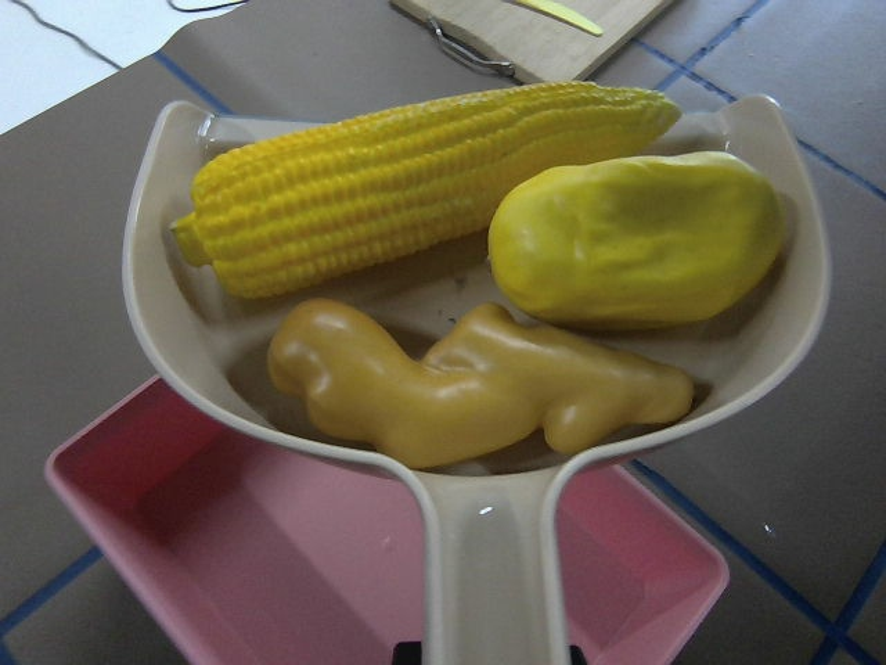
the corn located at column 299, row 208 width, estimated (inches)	2
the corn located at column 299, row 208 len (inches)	7
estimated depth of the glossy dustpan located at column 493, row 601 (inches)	5
